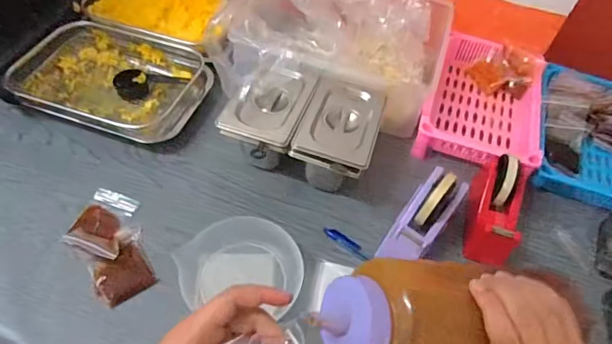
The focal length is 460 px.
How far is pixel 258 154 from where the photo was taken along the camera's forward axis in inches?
25.03

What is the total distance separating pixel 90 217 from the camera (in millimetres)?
680

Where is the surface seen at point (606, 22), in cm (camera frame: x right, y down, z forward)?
(85.7, -42.7, 131.2)

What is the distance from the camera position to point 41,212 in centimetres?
68.3

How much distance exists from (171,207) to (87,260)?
0.136m

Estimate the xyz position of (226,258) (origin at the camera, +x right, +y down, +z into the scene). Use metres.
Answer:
(-0.117, 0.127, 0.678)

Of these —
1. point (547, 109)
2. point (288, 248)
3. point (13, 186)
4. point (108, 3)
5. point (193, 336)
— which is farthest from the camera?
point (108, 3)

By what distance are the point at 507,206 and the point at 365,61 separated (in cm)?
33.0

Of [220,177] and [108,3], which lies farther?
[108,3]

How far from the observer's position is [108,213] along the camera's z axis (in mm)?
689

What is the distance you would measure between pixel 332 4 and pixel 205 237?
0.487 metres

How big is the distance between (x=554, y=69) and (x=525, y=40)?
0.082m

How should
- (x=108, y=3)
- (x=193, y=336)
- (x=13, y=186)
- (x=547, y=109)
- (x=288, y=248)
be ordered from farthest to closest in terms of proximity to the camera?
(x=108, y=3), (x=547, y=109), (x=13, y=186), (x=288, y=248), (x=193, y=336)

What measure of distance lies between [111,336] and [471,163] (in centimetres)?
60.6

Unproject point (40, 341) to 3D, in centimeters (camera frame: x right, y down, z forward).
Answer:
(-33.5, 21.4, 58.0)

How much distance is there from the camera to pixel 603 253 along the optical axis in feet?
2.291

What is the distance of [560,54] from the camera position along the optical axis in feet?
4.745

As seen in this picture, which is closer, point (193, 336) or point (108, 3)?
point (193, 336)

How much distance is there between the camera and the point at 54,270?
0.626 metres

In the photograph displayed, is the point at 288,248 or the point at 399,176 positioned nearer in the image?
the point at 288,248

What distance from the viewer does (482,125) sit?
842 millimetres

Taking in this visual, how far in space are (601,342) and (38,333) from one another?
2.460ft

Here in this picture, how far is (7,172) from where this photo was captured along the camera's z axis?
2.360 feet
